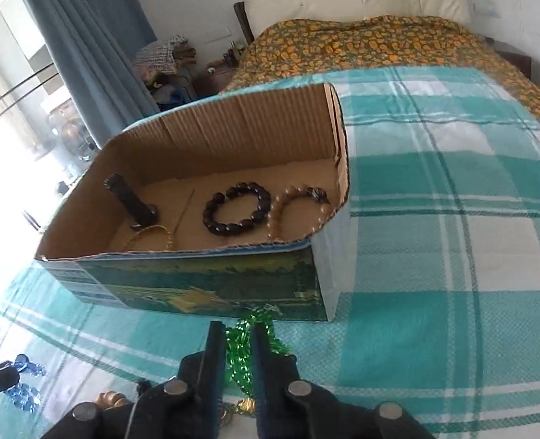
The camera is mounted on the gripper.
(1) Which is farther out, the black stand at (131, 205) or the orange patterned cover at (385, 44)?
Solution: The orange patterned cover
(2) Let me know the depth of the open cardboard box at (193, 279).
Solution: Approx. 0.178 metres
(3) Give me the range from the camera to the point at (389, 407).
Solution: Approx. 0.065 metres
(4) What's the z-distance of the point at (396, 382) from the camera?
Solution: Approx. 0.149 metres
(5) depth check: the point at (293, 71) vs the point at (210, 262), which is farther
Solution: The point at (293, 71)
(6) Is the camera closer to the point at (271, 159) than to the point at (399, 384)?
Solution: Nope
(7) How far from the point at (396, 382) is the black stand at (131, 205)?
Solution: Approx. 0.299 metres
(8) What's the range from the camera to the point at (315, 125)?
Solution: Approx. 0.295 metres
